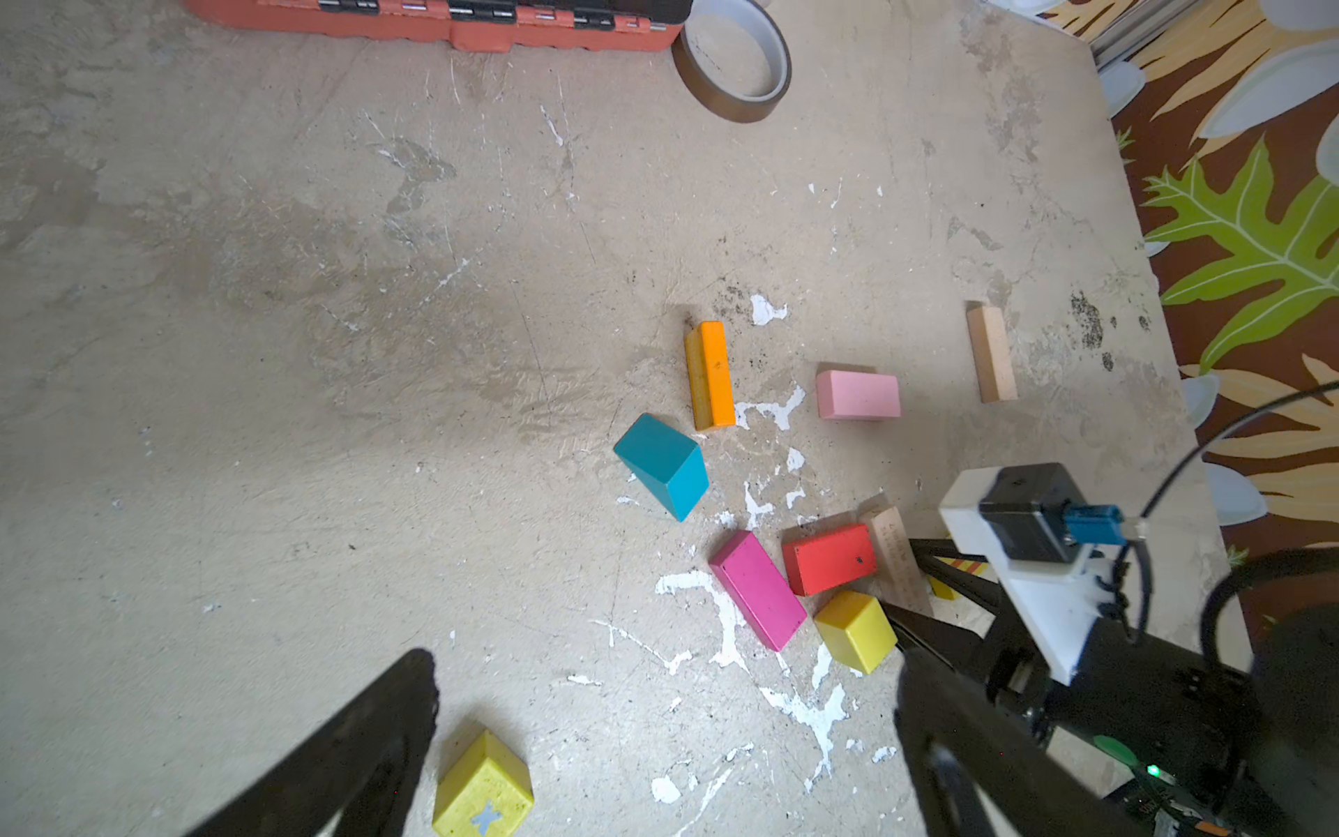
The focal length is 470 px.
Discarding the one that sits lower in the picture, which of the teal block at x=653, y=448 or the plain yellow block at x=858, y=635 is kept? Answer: the teal block
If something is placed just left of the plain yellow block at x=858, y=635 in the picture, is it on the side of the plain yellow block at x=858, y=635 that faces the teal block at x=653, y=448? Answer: yes
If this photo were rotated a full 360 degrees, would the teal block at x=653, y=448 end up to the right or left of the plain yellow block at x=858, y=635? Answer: left
